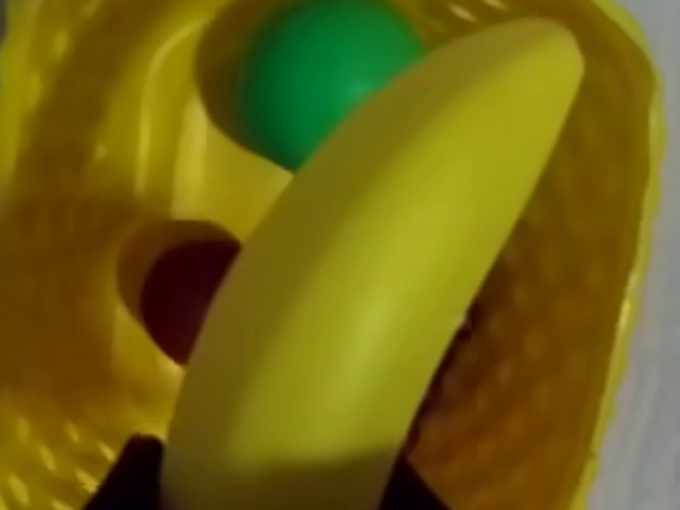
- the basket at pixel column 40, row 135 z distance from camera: 0.220 metres
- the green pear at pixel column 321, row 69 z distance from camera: 0.250 metres
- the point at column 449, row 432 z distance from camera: 0.290 metres
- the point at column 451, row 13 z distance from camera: 0.255 metres
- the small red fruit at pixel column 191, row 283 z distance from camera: 0.271 metres
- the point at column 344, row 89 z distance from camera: 0.251 metres
